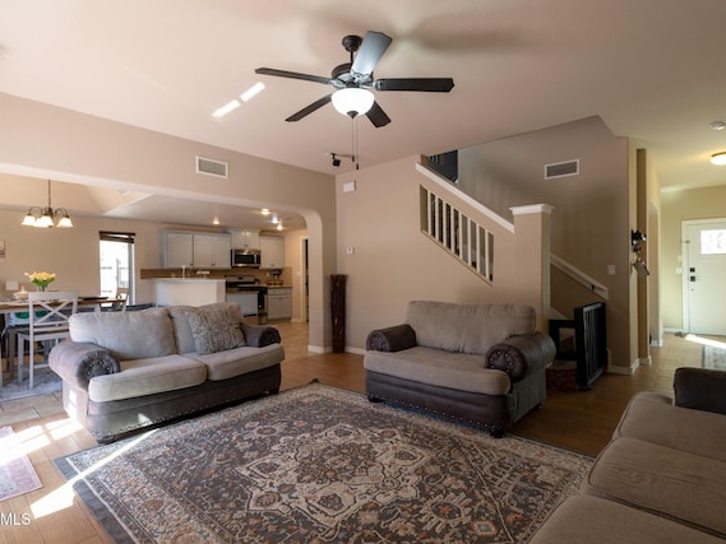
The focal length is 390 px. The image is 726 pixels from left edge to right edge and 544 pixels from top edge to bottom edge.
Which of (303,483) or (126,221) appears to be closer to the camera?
(303,483)

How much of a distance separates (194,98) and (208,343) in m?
2.18

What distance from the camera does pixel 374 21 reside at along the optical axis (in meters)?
2.34

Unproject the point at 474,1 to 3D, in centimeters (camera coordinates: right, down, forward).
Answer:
(62, -152, 221)

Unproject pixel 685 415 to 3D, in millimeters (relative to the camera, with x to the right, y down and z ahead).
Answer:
(1557, 698, 1929)

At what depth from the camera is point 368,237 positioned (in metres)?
5.67

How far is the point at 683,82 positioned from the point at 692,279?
18.1ft

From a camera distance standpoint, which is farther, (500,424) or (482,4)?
(500,424)

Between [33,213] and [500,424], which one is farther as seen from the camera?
[33,213]

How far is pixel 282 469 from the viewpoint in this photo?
237cm

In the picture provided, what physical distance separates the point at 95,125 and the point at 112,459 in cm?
298

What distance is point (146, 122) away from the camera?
3.77 m

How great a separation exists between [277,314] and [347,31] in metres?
7.62

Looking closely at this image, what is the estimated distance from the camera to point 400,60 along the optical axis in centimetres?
279

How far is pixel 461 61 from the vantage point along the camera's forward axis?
9.25 feet

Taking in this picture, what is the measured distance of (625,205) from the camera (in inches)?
186

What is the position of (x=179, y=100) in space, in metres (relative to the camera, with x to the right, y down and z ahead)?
(-1.59, -1.49, 3.29)

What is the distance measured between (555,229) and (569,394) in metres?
2.42

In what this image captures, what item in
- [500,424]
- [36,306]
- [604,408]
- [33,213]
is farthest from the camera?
[33,213]

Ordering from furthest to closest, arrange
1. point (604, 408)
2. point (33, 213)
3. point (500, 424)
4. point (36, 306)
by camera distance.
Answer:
point (33, 213), point (36, 306), point (604, 408), point (500, 424)

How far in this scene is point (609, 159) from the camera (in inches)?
191

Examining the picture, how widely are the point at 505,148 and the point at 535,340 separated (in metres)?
3.63

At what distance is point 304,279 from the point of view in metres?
9.54
